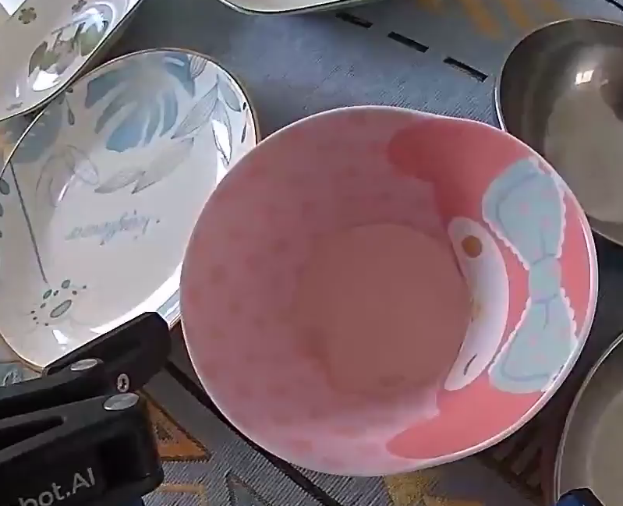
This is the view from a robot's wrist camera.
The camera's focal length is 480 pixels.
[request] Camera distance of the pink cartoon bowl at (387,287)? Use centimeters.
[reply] ~20.0 cm.
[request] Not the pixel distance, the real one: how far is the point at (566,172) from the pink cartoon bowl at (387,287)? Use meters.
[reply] ~0.105 m.
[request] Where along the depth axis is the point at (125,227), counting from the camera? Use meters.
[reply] ~0.252 m.
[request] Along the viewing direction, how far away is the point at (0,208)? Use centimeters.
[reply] ~26.0 cm.
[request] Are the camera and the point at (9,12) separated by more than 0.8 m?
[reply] Nope.
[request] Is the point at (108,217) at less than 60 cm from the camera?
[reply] Yep.
